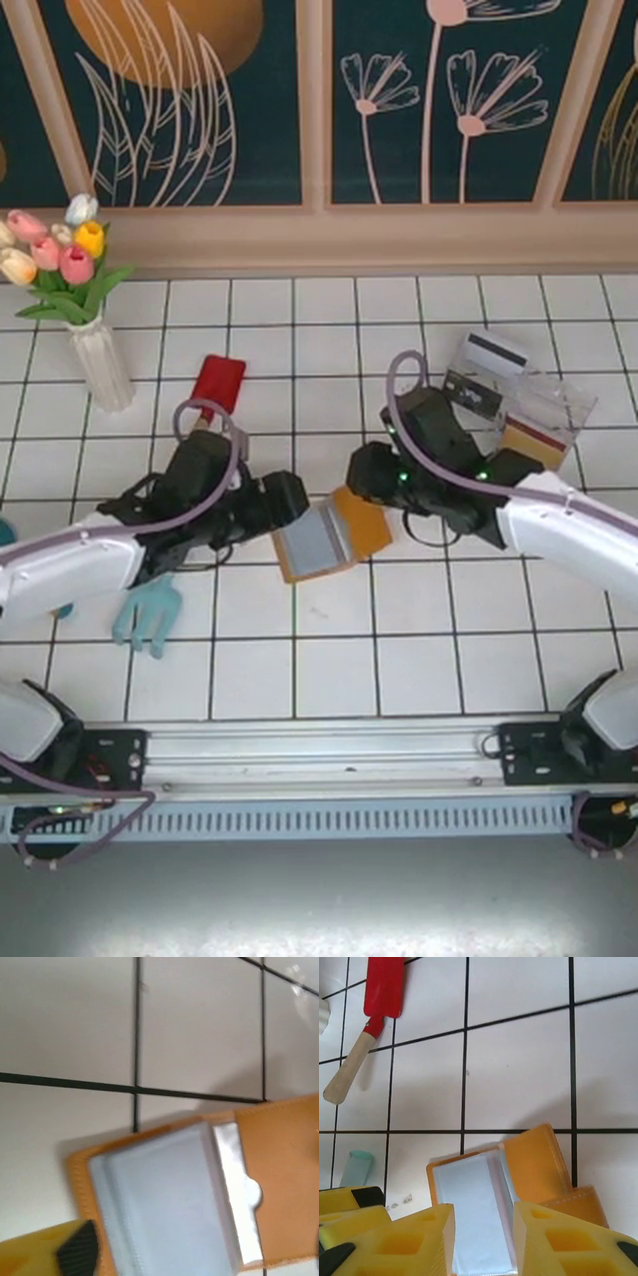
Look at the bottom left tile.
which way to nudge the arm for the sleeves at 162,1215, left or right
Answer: left
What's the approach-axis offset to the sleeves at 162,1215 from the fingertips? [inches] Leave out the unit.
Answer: 2.0
